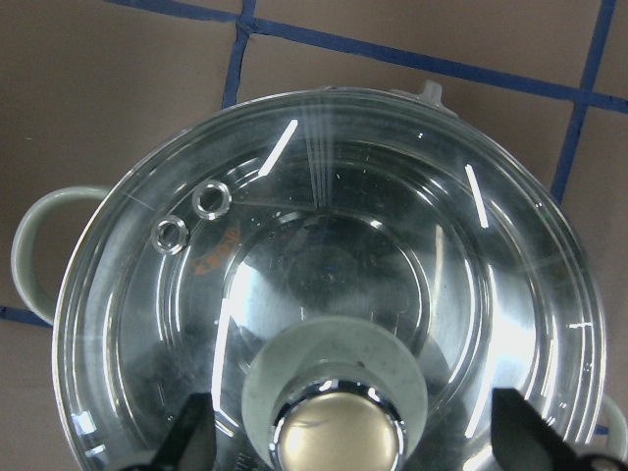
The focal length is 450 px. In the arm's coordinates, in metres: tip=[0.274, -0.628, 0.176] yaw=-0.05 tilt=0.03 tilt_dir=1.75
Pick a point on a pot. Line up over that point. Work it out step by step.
Pot: pixel (328, 252)
Spot straight below the gripper: (350, 402)
Error right in the picture: about -0.005 m
Error up in the picture: about 0.044 m
Picture right, in the arm's axes = (cos(yaw), sin(yaw)) = (cos(-0.05), sin(-0.05)) = (0.999, -0.050)
Picture up, in the arm's axes = (-sin(yaw), cos(yaw)) = (0.050, 0.999)
Move = error right * picture right + error up * picture up = -0.005 * (0.999, -0.050) + 0.044 * (0.050, 0.999) = (-0.003, 0.044) m
Target = tip + move = (0.274, -0.628) + (-0.003, 0.044) = (0.271, -0.584) m
Length of the move = sqrt((-0.003)^2 + 0.044^2) = 0.044 m
Already lined up (within 0.02 m)? 0.044 >= 0.02, so no
